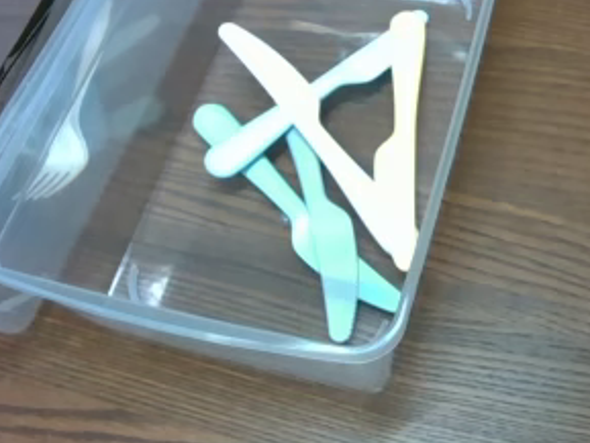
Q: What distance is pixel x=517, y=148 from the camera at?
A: ~38.3 centimeters
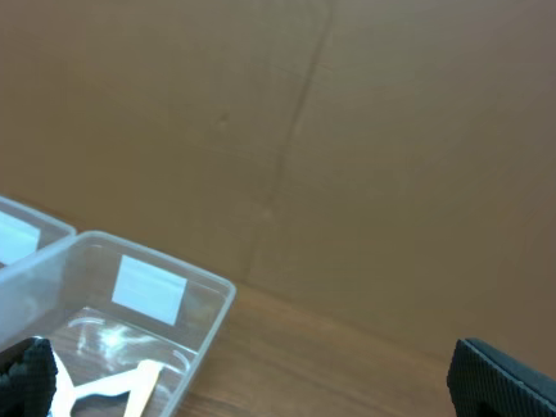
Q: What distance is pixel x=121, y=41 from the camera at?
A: ~61.2 centimeters
